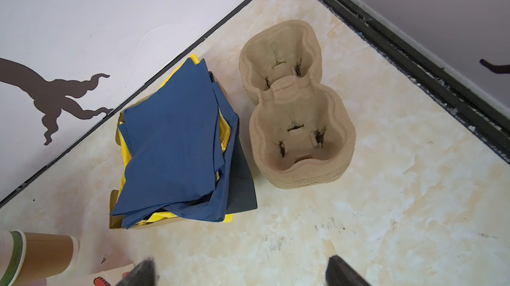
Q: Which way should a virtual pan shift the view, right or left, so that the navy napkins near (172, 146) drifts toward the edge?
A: Right
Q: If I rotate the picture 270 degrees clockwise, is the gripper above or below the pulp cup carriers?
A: Below
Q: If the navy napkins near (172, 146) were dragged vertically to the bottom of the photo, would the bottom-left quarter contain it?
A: Yes
